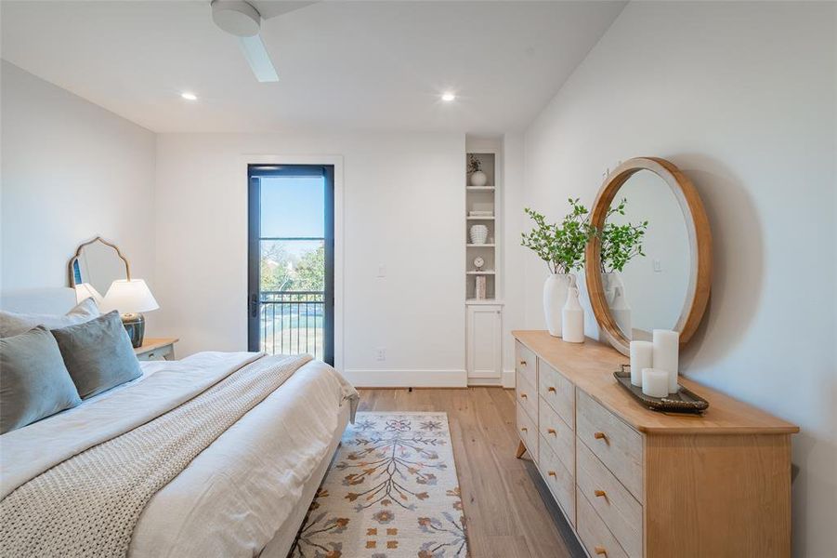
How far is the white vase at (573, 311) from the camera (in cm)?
195.3
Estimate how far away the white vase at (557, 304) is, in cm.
210.5
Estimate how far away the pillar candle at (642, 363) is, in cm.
120.2
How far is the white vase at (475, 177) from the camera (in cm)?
370.5
